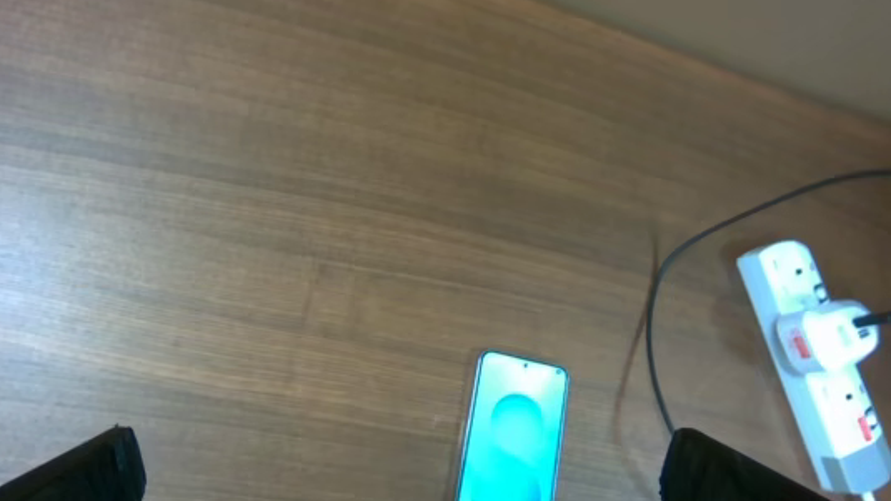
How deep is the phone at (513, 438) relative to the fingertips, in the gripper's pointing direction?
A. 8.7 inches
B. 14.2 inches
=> A. 8.7 inches
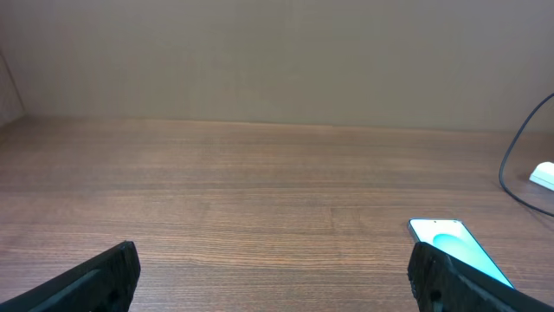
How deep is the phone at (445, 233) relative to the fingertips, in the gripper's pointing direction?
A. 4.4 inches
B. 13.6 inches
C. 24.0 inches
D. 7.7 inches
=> D. 7.7 inches
